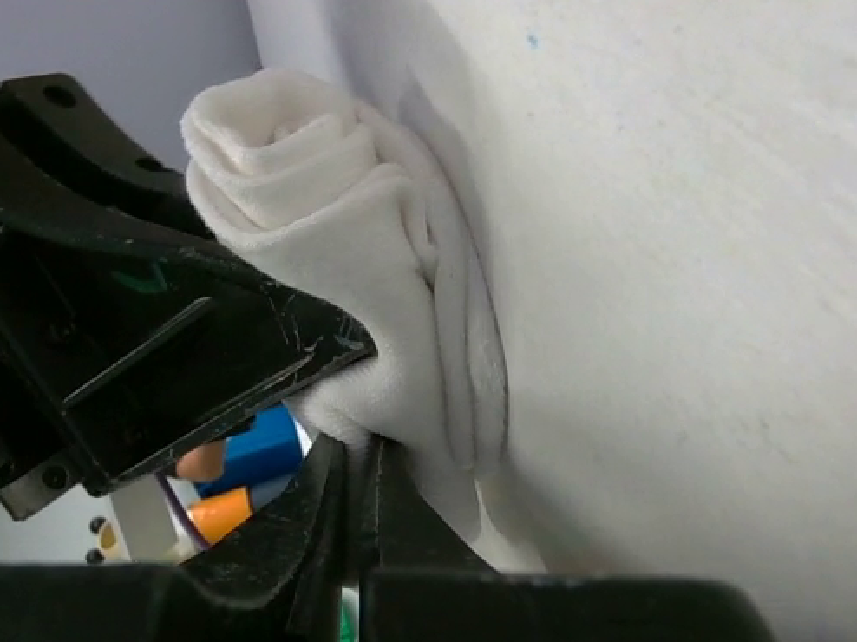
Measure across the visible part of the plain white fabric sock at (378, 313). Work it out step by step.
Actual size: about 8.0 cm
Opposite edges: (262, 72), (453, 467)
Size in pixels = sqrt((453 - 262)^2 + (467 - 72)^2) = 439 px
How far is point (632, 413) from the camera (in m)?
0.07
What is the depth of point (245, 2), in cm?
55.7
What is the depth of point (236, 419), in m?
0.14
